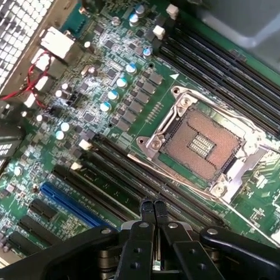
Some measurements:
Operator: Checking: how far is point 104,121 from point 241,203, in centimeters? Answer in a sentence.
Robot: Point 104,121 and point 241,203 sit about 14.7cm from each other.
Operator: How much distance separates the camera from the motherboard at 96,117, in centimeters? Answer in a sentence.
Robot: Along the camera's viewing axis, the motherboard at 96,117 is 21.5cm out.
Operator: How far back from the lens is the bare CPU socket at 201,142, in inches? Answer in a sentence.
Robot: The camera is separated from the bare CPU socket at 201,142 by 8.3in.
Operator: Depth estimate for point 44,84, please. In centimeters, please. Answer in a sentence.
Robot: Point 44,84 appears at a camera distance of 20.2cm.
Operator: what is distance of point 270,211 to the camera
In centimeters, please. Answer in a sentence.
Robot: From the lens, point 270,211 is about 20.9cm away.
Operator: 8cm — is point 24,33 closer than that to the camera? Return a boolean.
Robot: false
